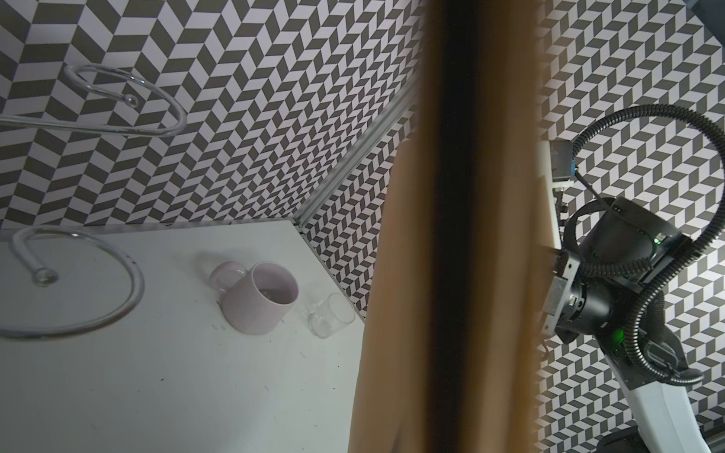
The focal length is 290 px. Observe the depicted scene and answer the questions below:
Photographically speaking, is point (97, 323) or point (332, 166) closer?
point (97, 323)

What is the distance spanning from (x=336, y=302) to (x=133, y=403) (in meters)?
0.328

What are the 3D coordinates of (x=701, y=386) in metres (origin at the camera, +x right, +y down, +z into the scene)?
(0.727, 0.318, 0.495)

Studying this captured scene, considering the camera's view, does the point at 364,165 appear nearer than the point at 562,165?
No

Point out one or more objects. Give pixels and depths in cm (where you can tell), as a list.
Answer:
- clear glass [330,315]
- pale mug [258,305]: 51.1 cm

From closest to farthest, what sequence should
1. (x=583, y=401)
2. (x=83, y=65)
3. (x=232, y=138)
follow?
(x=83, y=65), (x=232, y=138), (x=583, y=401)

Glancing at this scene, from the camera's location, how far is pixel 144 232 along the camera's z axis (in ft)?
1.795

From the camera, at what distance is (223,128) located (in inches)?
19.87

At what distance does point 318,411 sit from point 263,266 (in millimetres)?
265

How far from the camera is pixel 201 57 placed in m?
0.408

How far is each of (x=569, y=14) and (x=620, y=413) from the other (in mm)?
843

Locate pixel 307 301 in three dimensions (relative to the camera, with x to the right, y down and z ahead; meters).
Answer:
(-0.120, 0.169, 0.696)

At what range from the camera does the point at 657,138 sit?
0.514 metres

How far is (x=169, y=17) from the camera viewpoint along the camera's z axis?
0.360m

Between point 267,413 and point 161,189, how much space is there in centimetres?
37.6

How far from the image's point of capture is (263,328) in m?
0.541

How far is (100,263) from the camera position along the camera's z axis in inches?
18.70

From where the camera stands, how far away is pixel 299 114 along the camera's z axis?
1.892 ft
